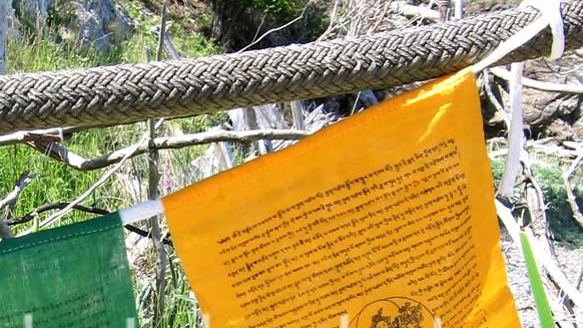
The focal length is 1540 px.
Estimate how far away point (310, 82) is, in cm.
101.7
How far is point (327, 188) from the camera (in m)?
1.009
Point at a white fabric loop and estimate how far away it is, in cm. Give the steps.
Position in the image: (532, 30)
Endpoints: (473, 73), (562, 8)
Span in the image = sqrt((562 - 473)^2 + (73 - 8)^2) = 110 px
True span ≈ 7.2 cm
Distance from the camera = focal length * true span / span in the image = 1540 * 7.2 / 110 = 100.8 cm
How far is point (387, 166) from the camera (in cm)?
101.6
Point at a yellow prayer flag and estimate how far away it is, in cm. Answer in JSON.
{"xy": [365, 313], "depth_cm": 103.4}
